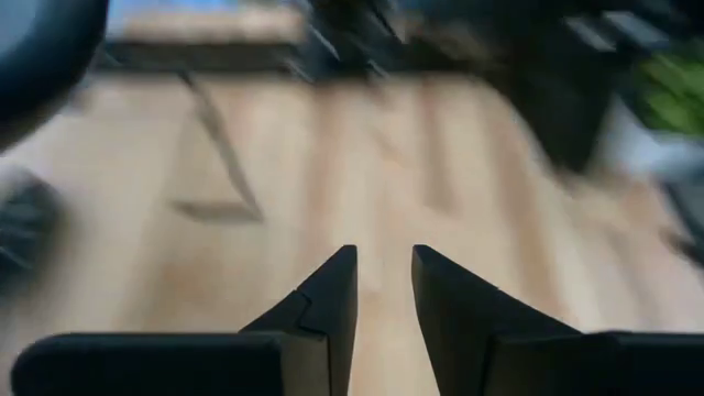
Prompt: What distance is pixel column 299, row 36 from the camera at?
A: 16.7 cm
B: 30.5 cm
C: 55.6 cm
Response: C: 55.6 cm

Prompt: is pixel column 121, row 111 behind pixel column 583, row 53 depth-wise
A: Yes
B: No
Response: A: Yes

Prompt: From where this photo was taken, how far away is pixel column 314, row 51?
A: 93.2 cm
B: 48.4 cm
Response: B: 48.4 cm

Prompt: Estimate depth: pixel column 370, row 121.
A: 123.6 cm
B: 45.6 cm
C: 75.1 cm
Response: B: 45.6 cm

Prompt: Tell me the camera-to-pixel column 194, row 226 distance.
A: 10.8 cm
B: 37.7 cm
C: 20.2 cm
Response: B: 37.7 cm

